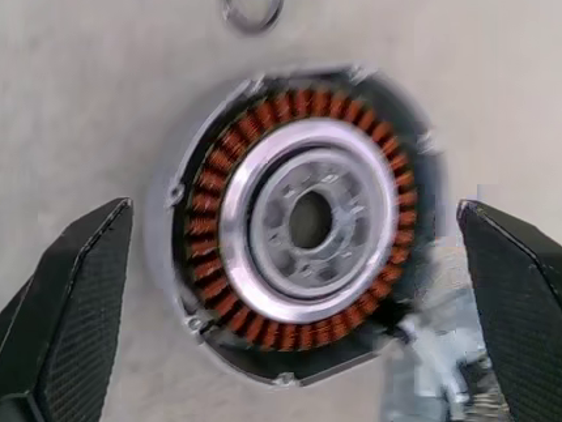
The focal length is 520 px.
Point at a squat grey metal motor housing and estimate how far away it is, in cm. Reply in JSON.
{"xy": [263, 365], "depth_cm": 14.1}
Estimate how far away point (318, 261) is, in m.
0.15
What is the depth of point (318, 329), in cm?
14.8
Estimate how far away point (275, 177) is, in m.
0.14
